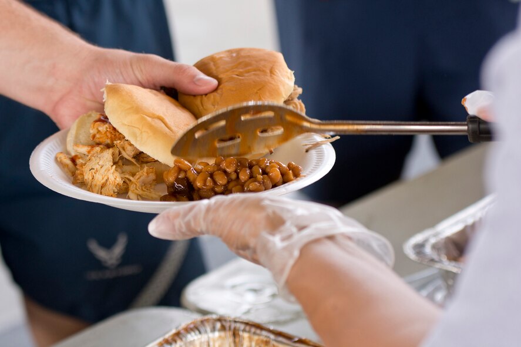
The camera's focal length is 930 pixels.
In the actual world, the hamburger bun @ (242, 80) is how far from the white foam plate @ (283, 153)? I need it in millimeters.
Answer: 81 mm
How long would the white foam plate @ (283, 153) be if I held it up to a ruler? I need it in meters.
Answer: 0.273 m
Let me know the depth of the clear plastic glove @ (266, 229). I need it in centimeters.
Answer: 68.8 cm
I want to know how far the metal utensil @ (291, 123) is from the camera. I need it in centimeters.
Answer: 77.8 cm
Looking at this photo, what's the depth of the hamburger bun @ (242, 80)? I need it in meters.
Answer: 0.892 m
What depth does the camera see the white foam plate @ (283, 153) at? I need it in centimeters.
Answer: 90.1 cm
